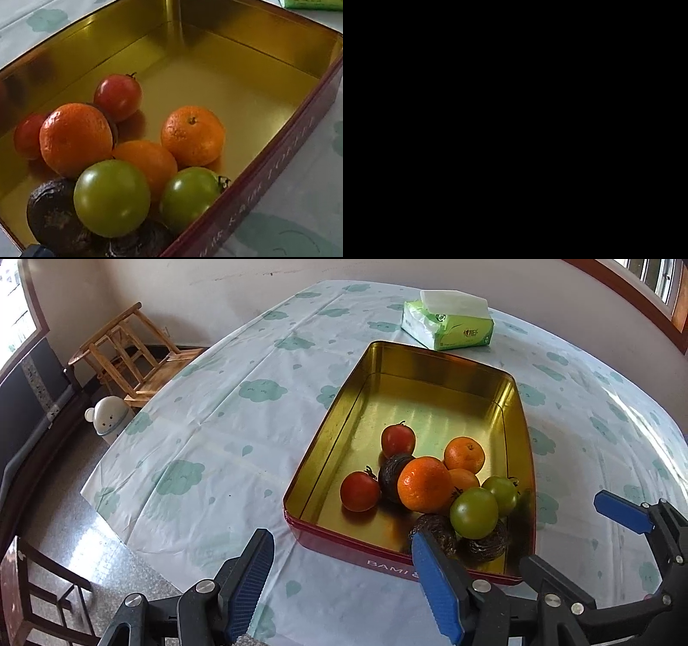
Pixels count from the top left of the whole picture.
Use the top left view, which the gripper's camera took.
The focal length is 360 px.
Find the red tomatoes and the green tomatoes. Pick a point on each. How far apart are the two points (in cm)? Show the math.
Red tomatoes: at (117, 95), depth ≈ 23.1 cm
Green tomatoes: at (112, 196), depth ≈ 15.5 cm
Difference in the image plane ≈ 5.8 cm
Depth difference = 23.1 − 15.5 = 7.6 cm
Total distance = √(difference in the image plane² + depth difference²) = √(5.8² + 7.6²) = 9.6 cm
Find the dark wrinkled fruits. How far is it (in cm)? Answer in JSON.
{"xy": [57, 217], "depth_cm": 17.1}
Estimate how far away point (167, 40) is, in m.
0.312
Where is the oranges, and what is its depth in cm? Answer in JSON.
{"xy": [75, 137], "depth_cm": 17.4}
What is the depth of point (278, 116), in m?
0.250
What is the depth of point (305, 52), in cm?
26.3
